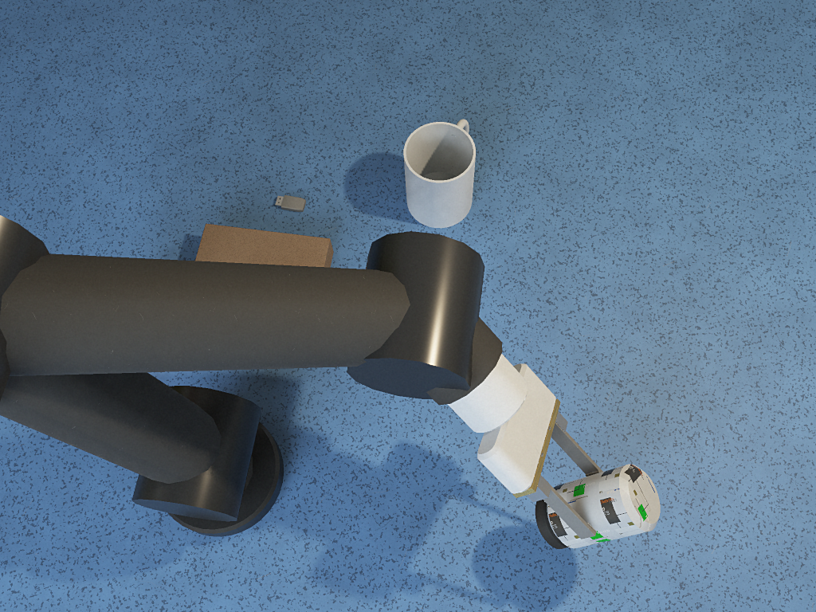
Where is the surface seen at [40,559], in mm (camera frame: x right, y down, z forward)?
(-419, 288, 908)

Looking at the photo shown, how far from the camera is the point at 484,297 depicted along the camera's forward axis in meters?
1.017

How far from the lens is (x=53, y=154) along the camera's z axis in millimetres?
1125

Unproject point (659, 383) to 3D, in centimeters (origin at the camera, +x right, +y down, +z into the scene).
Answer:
(30.4, 9.4, 96.4)

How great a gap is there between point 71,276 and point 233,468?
34.0 cm

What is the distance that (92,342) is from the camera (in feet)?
1.729

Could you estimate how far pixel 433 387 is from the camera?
0.699 m

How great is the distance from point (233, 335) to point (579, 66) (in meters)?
0.781

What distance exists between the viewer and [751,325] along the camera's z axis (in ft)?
3.247

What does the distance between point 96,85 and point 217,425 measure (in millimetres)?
634

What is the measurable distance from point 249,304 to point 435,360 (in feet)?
0.519

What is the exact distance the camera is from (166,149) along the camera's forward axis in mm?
1122

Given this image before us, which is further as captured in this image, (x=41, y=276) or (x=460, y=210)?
(x=460, y=210)

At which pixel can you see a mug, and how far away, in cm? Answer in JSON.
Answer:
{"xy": [440, 162], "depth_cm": 106.8}

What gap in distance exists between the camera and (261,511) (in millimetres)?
892

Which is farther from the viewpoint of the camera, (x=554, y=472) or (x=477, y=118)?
(x=477, y=118)

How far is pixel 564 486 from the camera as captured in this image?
799 mm

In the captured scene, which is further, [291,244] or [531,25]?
[531,25]
